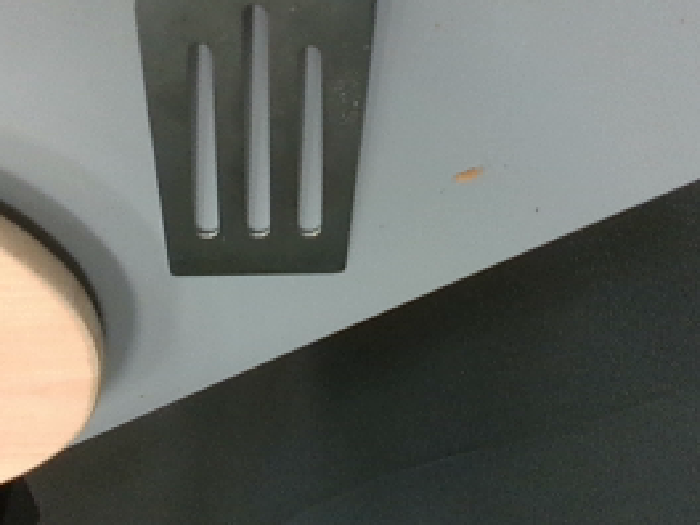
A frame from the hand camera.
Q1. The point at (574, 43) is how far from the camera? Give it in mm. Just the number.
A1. 161

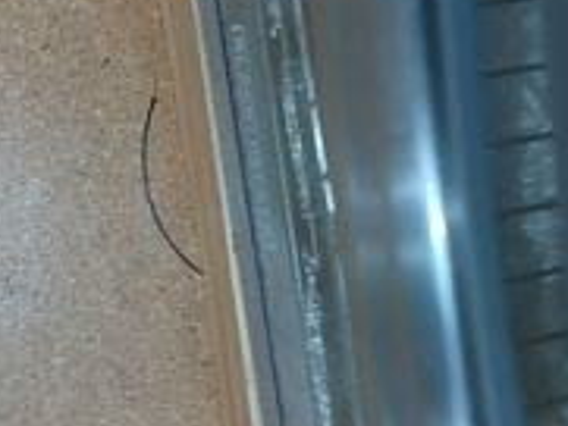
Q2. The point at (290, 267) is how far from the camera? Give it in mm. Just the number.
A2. 285

